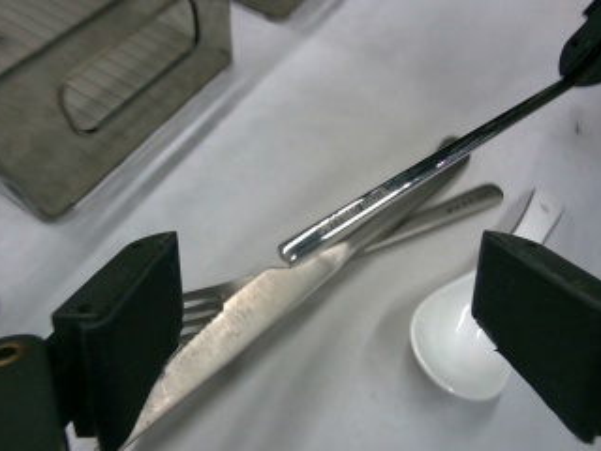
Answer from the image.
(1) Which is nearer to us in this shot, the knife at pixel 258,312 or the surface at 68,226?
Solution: the knife at pixel 258,312
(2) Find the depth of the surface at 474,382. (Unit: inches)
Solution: around 6.0 inches
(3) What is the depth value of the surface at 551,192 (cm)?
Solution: around 22.4 centimetres
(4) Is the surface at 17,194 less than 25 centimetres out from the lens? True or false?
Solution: true
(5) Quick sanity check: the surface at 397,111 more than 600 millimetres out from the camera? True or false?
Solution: false
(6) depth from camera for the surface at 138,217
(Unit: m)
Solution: around 0.199 metres
